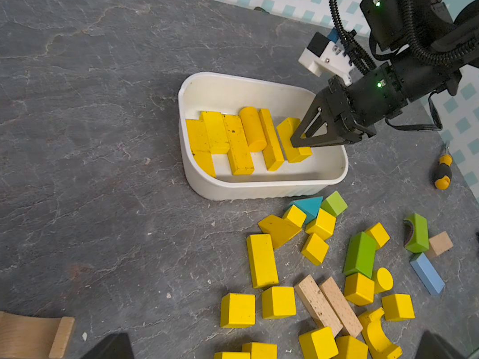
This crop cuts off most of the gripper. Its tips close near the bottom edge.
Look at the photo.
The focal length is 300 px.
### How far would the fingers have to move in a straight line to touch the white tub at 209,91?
Distance is 0.370 metres.

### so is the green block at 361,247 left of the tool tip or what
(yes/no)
No.

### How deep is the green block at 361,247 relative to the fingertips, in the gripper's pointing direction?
About 0.290 metres along the axis.

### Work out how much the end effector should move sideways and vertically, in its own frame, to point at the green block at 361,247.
Move 0.134 metres right and 0.189 metres down.

